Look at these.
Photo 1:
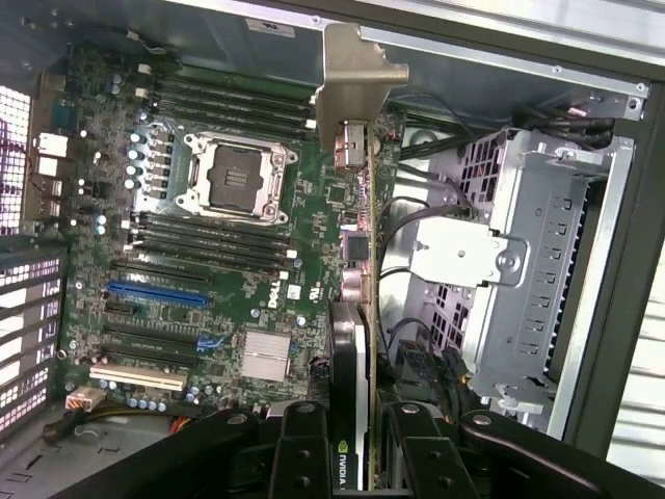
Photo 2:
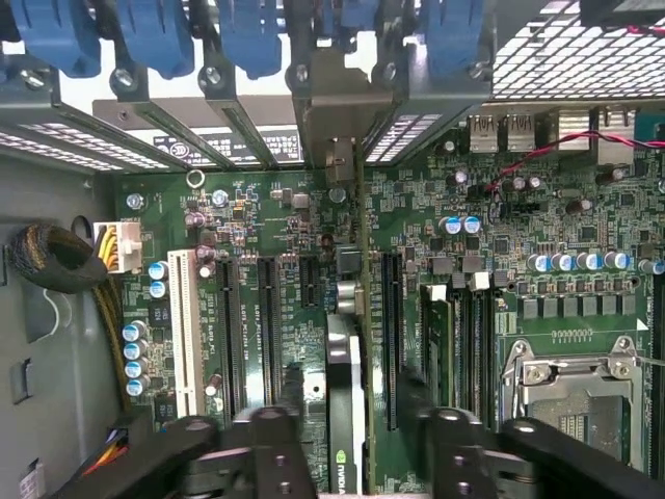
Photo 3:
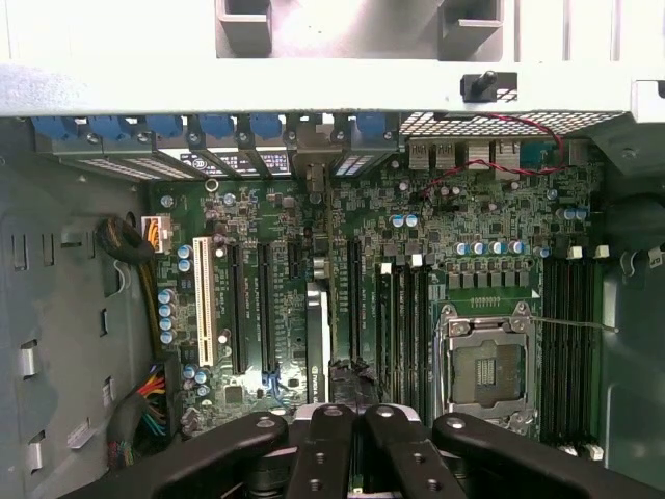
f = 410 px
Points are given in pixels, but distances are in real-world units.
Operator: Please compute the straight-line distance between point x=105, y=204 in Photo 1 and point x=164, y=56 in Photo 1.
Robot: 14.1 cm
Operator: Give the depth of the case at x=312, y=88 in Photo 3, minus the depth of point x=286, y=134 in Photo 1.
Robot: -23.7 cm
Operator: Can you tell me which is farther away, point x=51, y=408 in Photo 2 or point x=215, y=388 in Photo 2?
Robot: Point x=215, y=388 in Photo 2
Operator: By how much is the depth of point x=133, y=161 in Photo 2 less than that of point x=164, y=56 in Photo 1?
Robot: 18.0 cm
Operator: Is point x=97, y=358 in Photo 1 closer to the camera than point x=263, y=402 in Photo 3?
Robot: No
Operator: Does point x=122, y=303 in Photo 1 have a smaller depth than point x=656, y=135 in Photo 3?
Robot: No
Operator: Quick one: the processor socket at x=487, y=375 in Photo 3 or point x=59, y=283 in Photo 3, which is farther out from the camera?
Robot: The processor socket at x=487, y=375 in Photo 3
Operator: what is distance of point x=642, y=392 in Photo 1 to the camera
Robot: 42.4 cm
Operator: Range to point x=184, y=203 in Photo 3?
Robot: 27.6 cm
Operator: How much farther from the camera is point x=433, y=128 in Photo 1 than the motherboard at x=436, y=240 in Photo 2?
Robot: 18.1 cm
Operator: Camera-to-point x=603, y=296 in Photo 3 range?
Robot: 30.2 cm
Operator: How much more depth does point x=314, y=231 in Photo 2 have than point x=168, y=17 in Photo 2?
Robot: 12.5 cm
